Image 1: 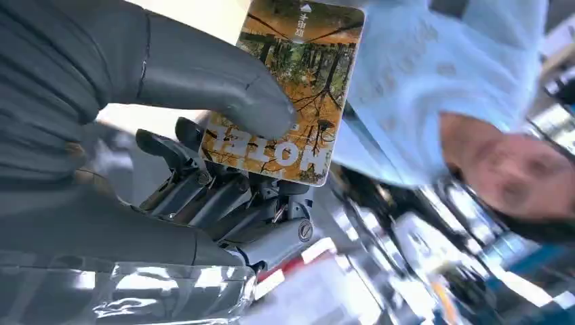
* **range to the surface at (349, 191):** 208.2 centimeters.
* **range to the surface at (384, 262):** 186.5 centimeters.
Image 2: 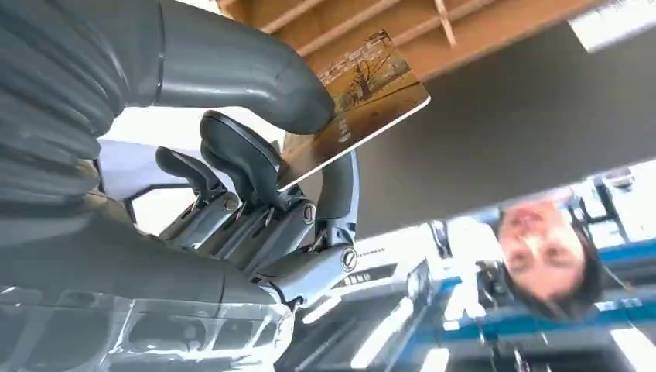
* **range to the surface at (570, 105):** 23.1 centimeters.
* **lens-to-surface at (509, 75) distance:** 25.4 centimeters.
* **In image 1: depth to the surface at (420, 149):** 70.5 centimeters.
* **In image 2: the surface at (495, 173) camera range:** 24.4 centimeters.
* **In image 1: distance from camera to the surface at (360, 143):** 76.8 centimeters.
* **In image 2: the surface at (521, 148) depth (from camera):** 23.9 centimeters.
